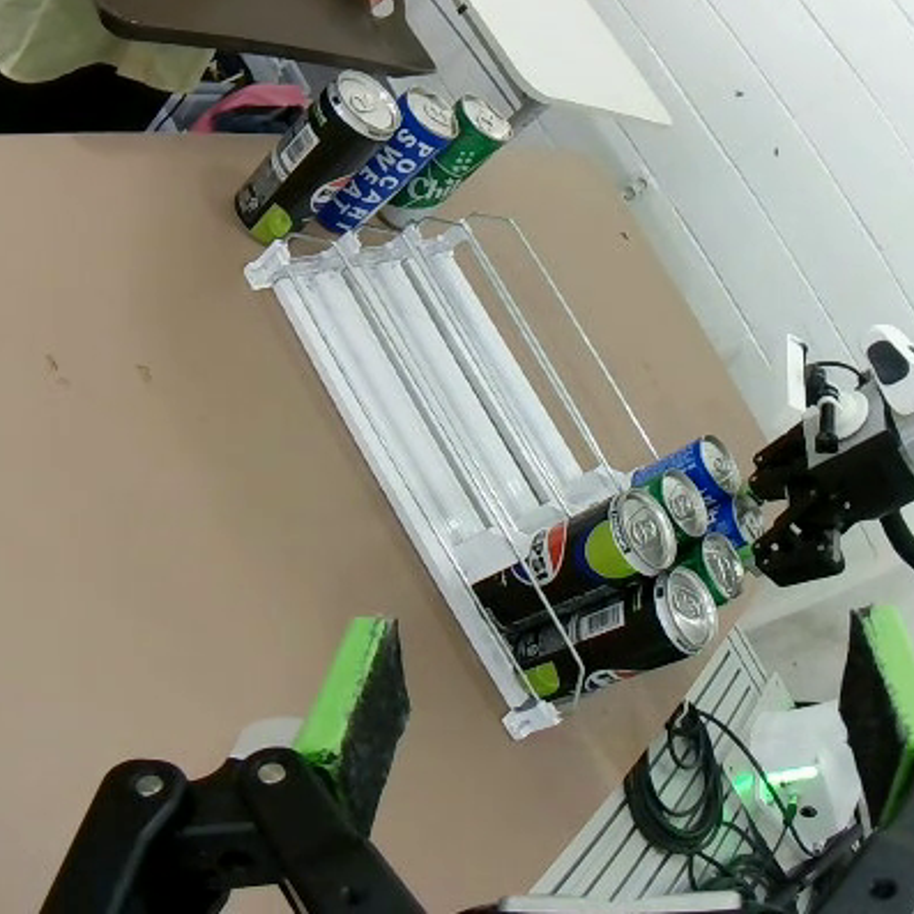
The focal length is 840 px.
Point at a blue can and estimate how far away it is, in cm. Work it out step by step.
Location: (427, 118)
Edges: (321, 224), (446, 99)
Apparent span = sqrt((446 - 321)^2 + (224 - 99)^2) = 177 px
Physical span ≈ 13.5 cm
Depth = focal length * physical span / apparent span = 840 * 13.5 / 177 = 64.1 cm
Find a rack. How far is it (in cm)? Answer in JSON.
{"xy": [406, 316], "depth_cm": 66.4}
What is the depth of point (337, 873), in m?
0.077
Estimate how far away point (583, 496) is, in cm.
71.2
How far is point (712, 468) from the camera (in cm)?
61.5
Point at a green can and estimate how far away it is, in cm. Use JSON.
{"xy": [484, 130], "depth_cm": 64.7}
